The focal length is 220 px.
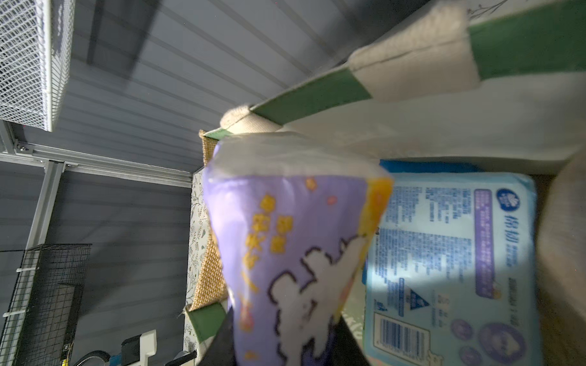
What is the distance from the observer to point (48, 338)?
522 mm

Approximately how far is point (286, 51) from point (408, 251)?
0.34m

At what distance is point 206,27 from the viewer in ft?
1.02

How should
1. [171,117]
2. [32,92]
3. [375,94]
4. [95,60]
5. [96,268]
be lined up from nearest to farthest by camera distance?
[375,94], [32,92], [95,60], [171,117], [96,268]

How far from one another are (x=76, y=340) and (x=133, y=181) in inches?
16.97

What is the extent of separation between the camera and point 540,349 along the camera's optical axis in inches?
4.96

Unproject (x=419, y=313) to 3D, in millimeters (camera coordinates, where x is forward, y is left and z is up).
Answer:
(155, -88, -84)

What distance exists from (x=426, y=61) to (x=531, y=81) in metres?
0.03

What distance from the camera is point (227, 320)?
7.3 centimetres

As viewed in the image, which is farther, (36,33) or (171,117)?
(171,117)

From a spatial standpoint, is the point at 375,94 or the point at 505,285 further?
the point at 505,285

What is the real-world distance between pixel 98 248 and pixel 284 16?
0.78 metres

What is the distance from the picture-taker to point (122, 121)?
0.50 meters

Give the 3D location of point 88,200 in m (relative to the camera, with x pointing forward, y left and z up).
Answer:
(0.640, 0.623, -0.049)

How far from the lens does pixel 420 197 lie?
0.529 feet

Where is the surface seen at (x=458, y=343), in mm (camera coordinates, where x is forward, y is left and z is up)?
(143, -105, -95)

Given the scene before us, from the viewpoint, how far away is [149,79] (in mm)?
393

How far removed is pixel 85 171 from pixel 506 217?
3.038 ft

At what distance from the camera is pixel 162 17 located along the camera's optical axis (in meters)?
0.29

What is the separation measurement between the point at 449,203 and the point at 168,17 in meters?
0.39

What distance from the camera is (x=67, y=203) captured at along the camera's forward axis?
1.992 feet

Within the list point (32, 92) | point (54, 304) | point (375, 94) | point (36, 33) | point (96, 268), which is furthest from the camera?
point (96, 268)

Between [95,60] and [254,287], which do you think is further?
[95,60]
